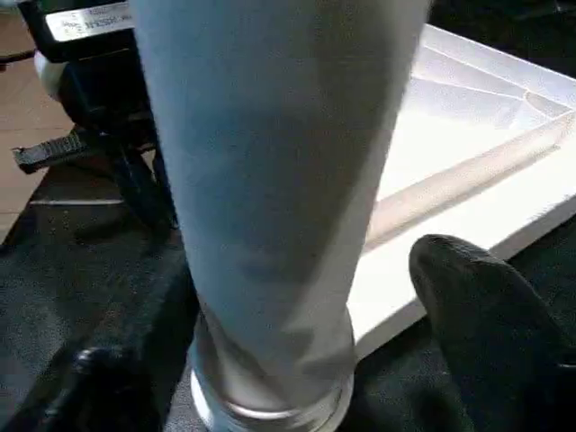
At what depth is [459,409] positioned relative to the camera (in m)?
0.160

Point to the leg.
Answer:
(270, 179)

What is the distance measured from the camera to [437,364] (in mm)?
175

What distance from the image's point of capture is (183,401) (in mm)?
161

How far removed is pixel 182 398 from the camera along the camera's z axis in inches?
6.37
